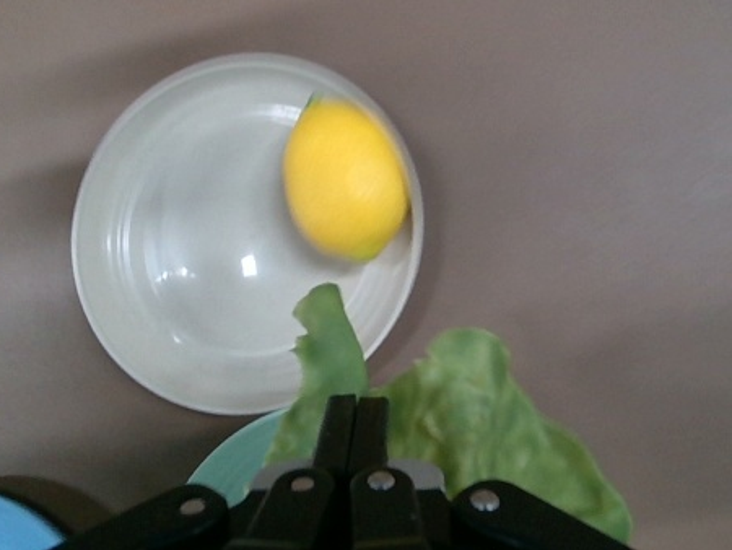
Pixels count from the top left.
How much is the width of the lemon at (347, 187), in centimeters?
Somewhere near 6.1 cm.

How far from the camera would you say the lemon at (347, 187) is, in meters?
I'd say 0.304 m.

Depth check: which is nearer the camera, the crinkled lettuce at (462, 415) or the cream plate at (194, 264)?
That would be the crinkled lettuce.

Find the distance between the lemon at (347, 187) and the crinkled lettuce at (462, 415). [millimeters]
Somewhere around 164 mm.

